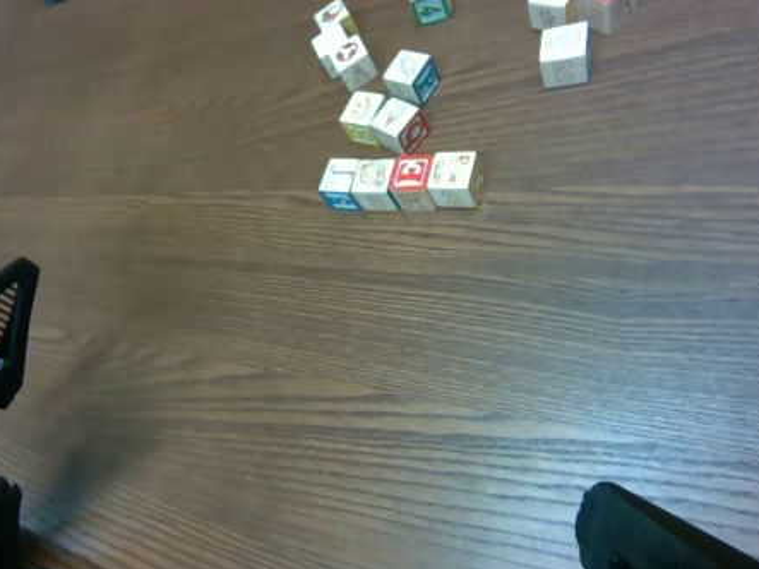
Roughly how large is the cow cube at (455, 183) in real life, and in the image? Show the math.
True size ≈ 3.7 cm
Opposite edges: (455, 153), (455, 206)
Size in the image = 206 - 153 = 53 px
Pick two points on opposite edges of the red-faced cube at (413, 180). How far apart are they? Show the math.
True size ≈ 4.0 cm
Opposite edges: (413, 155), (413, 209)
Size in the image = 209 - 155 = 54 px
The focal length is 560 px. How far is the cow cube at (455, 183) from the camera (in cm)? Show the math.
Distance = focal length · true size / size in the image = 560 · 3.7 / 53 = 39.1 cm
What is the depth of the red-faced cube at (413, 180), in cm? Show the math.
Distance = focal length · true size / size in the image = 560 · 4.0 / 54 = 41.5 cm
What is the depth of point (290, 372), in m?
0.43
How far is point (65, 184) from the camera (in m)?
0.69
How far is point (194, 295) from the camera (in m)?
0.51
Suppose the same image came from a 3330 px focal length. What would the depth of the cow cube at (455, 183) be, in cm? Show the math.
Distance = focal length · true size / size in the image = 3330 · 3.7 / 53 = 232.5 cm
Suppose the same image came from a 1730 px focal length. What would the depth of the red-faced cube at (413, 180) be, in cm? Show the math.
Distance = focal length · true size / size in the image = 1730 · 4.0 / 54 = 128.1 cm
